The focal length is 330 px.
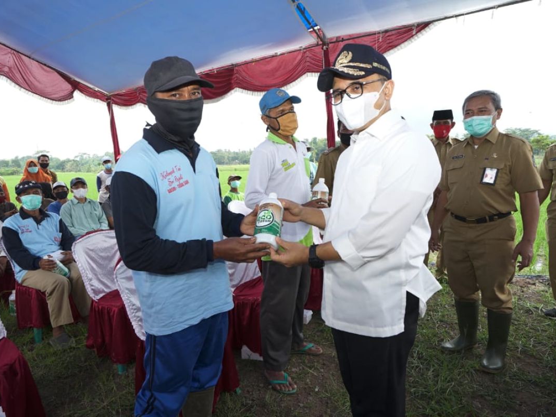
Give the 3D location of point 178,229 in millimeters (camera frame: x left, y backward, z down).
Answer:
(422, -1382, 89)

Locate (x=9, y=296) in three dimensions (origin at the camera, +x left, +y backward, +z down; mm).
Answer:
(3385, -4017, 1106)

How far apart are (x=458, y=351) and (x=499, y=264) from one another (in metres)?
0.90

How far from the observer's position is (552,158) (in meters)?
3.47

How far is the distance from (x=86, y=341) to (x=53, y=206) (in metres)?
2.85

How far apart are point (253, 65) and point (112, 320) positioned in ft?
17.3

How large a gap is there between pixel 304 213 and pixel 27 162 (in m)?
6.91

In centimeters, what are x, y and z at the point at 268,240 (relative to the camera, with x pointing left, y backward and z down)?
(4, -133, 13)

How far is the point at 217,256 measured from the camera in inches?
53.7

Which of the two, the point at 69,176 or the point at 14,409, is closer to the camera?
the point at 14,409

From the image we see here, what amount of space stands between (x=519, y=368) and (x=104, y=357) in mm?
3439

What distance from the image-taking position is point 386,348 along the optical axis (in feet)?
4.30

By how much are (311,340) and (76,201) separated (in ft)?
12.6

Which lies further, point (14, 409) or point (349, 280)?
point (14, 409)

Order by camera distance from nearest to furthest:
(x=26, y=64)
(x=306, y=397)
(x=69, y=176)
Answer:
(x=306, y=397) < (x=26, y=64) < (x=69, y=176)

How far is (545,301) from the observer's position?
3.80 meters

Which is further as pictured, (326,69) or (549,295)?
(549,295)

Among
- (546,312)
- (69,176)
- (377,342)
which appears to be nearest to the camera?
(377,342)

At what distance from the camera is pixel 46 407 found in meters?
2.28

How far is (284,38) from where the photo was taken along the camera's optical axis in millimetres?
5312

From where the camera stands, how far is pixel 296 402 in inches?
90.6

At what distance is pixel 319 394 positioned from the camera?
2371mm

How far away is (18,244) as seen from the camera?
320 centimetres
